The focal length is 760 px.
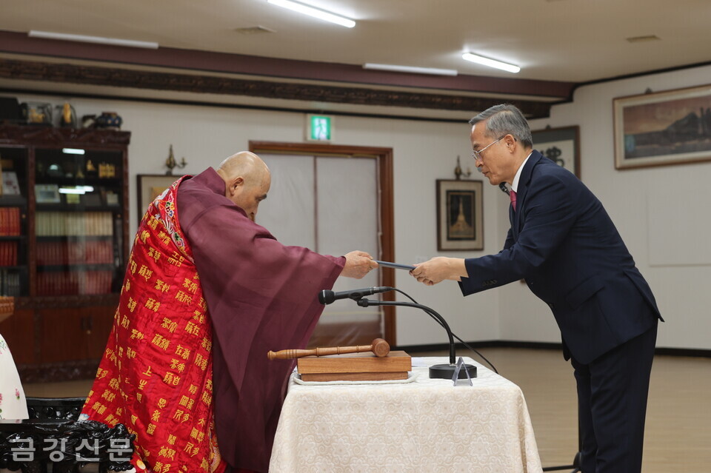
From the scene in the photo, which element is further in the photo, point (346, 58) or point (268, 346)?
point (346, 58)

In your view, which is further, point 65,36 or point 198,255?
point 65,36

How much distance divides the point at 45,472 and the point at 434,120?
7.75 metres

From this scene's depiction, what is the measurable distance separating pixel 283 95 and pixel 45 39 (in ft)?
7.81

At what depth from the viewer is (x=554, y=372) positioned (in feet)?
23.7

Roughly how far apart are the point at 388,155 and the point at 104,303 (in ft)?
12.0

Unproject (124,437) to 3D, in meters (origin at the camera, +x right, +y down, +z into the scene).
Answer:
(-0.64, 0.56, 2.10)

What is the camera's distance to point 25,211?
6.91 metres

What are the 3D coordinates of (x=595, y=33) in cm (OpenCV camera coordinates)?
(213, -181, 676)

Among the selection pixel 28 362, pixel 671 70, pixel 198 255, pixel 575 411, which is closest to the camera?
pixel 198 255

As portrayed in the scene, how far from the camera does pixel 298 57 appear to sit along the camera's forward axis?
7.29 metres

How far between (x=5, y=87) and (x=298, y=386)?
610cm

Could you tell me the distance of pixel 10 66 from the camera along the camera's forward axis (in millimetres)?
6406

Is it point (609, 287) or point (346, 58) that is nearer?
point (609, 287)

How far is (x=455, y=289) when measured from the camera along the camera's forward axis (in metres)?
9.21

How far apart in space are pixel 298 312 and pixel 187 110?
19.3 feet

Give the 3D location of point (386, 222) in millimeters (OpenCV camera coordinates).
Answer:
(362, -166, 8938)

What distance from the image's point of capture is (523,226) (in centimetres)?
236

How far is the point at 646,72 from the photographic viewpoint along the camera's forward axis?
827 cm

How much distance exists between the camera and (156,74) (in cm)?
702

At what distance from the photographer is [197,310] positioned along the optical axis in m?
2.48

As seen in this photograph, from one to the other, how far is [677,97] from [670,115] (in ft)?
0.66

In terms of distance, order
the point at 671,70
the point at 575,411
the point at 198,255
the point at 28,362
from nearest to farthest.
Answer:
the point at 198,255
the point at 575,411
the point at 28,362
the point at 671,70
